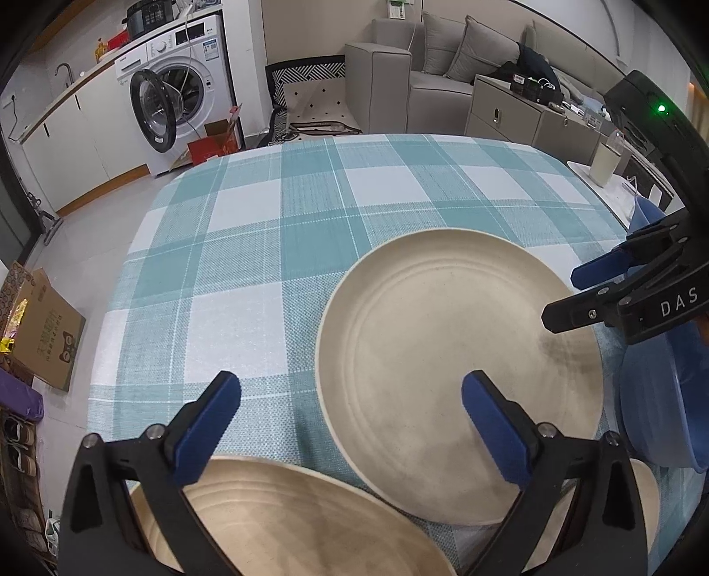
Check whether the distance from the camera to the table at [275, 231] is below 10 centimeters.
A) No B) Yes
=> A
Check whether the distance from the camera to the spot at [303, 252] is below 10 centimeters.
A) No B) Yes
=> A
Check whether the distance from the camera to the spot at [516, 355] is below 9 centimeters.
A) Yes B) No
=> B
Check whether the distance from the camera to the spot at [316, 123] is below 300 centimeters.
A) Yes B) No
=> A
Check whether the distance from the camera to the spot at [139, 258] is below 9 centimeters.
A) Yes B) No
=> B
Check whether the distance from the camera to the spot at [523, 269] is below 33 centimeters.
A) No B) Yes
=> B
